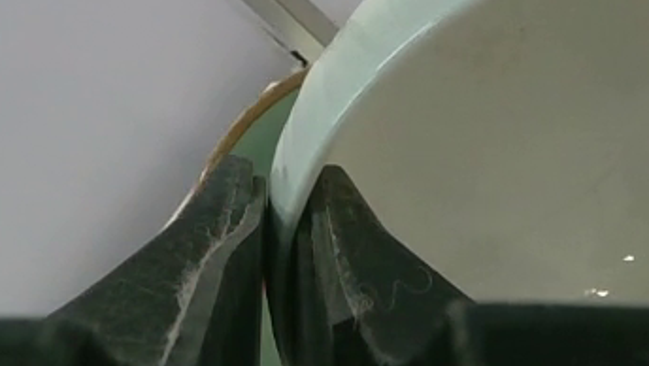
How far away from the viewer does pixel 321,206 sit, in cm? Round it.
Around 12 centimeters.

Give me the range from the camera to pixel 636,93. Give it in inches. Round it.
That's 7 inches.

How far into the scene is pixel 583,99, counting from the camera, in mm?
179 millimeters from the camera.

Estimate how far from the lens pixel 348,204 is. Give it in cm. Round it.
Estimated at 12 centimeters.

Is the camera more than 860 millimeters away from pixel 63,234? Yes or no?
No.

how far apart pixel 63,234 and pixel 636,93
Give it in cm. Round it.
Straight line: 53 centimeters.

